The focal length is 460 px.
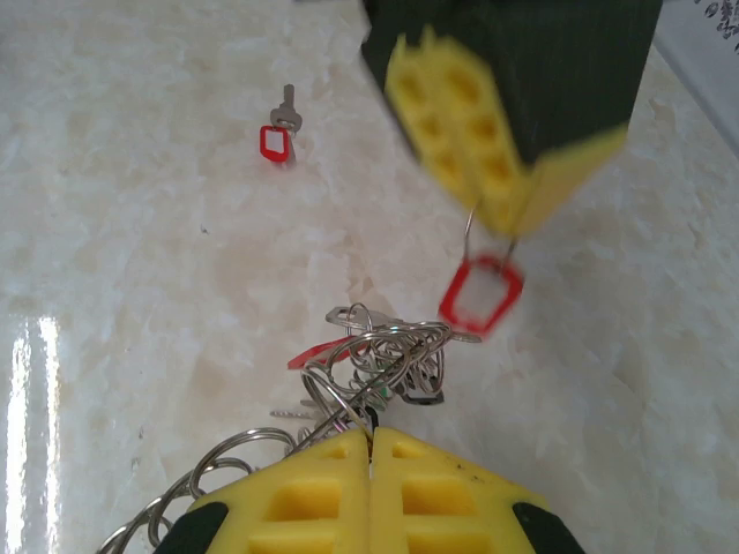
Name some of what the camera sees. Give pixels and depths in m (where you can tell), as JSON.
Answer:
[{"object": "loose key", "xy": [276, 136], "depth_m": 0.358}, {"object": "keyring", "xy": [393, 347]}]

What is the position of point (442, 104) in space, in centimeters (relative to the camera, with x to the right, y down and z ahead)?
(1.8, -4.4, 11.3)

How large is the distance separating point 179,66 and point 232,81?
4.6cm

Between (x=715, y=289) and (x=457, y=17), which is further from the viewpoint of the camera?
(x=715, y=289)

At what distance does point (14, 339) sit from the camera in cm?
26.2

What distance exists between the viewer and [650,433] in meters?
0.312

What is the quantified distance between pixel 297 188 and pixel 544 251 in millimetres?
202

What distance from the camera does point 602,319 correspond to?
346 millimetres

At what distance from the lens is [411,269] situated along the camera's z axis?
33.4 cm

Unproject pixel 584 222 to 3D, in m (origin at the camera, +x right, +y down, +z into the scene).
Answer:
(0.184, -0.051, 0.387)

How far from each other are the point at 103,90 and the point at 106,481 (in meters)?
0.289

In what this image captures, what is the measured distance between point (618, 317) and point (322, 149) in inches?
10.54

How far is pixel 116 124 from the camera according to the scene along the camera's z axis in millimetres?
341

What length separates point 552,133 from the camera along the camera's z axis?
10.3cm

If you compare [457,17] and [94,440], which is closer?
[457,17]

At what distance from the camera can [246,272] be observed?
30.8cm

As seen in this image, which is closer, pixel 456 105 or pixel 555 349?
pixel 456 105

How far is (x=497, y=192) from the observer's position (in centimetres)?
12.2
